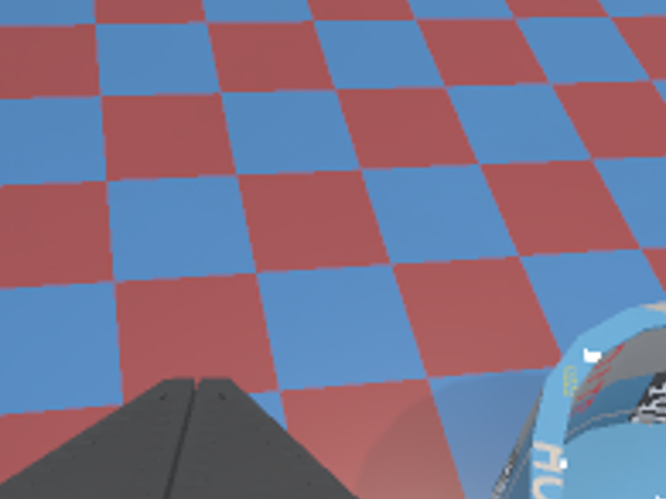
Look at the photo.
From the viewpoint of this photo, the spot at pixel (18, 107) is 15.9 in away.
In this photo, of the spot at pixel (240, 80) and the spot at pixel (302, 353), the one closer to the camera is the spot at pixel (302, 353).
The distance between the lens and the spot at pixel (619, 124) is 17.7 in.
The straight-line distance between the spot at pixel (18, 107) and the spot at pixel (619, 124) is 10.0 in.
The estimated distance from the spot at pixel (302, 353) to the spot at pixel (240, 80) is 5.6 in.
